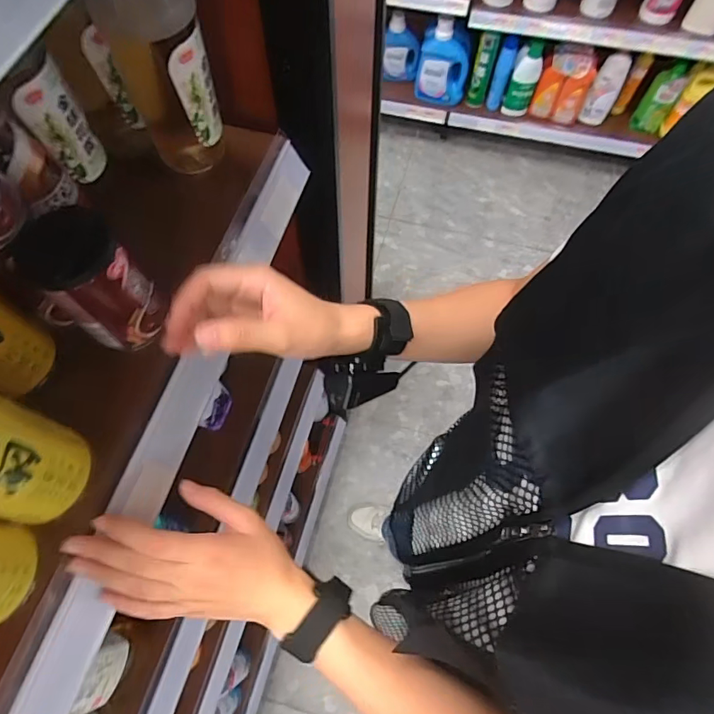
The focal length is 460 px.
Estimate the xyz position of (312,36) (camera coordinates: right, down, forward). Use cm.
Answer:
(-7.1, -49.7, 74.3)

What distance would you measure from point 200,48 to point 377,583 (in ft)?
3.995

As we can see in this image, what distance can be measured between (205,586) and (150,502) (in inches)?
3.12

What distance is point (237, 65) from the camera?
51.7cm

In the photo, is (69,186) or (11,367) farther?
(69,186)

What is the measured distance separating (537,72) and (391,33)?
0.464 meters

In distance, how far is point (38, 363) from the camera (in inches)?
13.28

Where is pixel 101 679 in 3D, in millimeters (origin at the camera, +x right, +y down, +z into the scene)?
(-256, 323, 432)

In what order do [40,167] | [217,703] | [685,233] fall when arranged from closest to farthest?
[685,233] → [40,167] → [217,703]

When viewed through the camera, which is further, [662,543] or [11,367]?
[11,367]

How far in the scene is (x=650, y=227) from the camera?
244mm

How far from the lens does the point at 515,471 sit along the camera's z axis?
0.965ft

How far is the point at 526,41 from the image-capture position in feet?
4.579

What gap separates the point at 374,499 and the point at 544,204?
1158 mm

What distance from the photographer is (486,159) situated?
1.679 meters

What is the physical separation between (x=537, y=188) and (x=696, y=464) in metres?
1.644

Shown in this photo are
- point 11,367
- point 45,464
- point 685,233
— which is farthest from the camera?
point 11,367

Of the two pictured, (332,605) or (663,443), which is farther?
(332,605)

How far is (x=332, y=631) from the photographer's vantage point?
0.332 meters

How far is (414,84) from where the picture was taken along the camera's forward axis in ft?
5.309

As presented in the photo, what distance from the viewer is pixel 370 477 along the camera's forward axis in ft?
4.377

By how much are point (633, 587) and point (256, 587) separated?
247 millimetres

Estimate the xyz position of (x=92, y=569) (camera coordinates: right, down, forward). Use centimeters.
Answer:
(-17.9, 14.4, 29.5)
